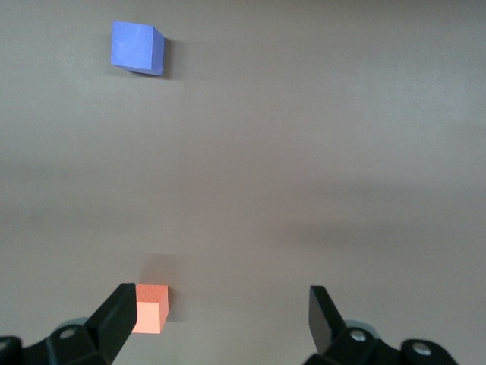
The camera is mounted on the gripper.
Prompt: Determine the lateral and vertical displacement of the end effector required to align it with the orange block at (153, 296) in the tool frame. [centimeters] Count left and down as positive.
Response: (15.6, 19.2)

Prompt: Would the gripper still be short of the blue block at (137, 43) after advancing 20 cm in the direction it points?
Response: Yes.

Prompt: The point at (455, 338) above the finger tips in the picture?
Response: No.

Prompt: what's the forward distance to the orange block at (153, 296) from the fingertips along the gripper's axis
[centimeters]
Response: 35.9

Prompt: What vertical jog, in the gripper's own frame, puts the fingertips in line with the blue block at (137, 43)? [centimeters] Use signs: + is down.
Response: -23.2

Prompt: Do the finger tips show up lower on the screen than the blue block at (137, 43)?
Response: Yes.

